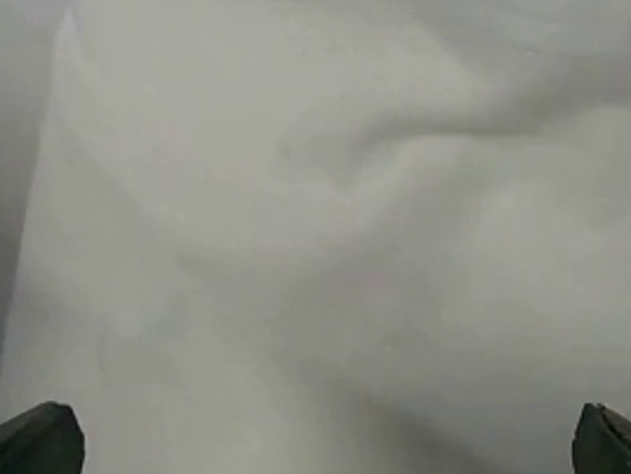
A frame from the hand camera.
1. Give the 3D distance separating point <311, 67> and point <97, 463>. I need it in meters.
0.151
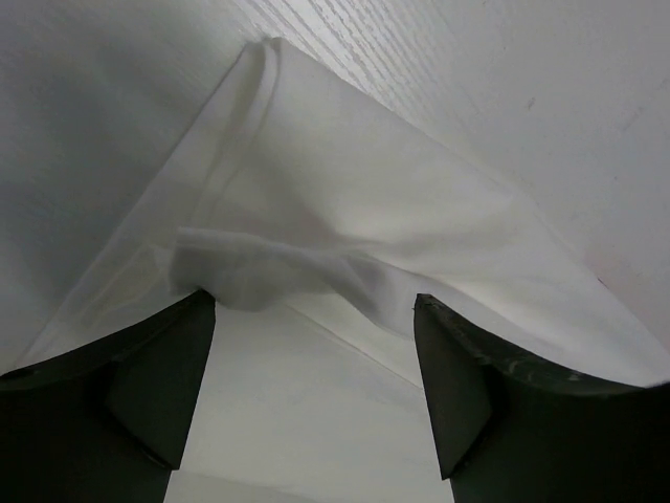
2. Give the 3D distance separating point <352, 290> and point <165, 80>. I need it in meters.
0.118
